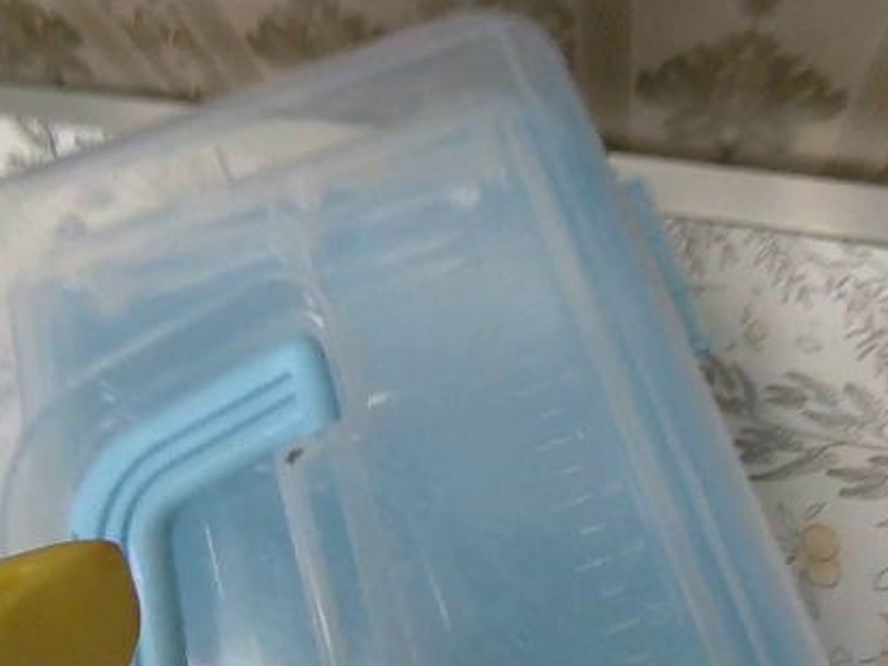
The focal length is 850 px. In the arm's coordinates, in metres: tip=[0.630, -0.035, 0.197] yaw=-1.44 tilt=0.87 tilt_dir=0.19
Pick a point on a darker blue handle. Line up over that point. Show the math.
Darker blue handle: pixel (171, 600)
Going straight down, the gripper lands at: (592, 615)
Error right in the image ≈ -0.072 m
Error up in the image ≈ 0.000 m
Image right, in the arm's axes = (cos(yaw), sin(yaw)) = (cos(-1.44), sin(-1.44)) = (0.130, -0.991)
Image up, in the arm's axes = (-sin(yaw), cos(yaw)) = (0.991, 0.130)
Move = error right · image right + error up · image up = -0.072 · (0.130, -0.991) + 0.000 · (0.991, 0.130) = (-0.009, 0.071) m
New position = tip + move = (0.630, -0.035) + (-0.009, 0.071) = (0.621, 0.036) m
Length of the move = √((-0.009)² + 0.071²) = 0.072 m
Lined up already (within 0.02 m)? 0.072 ≥ 0.02, so no
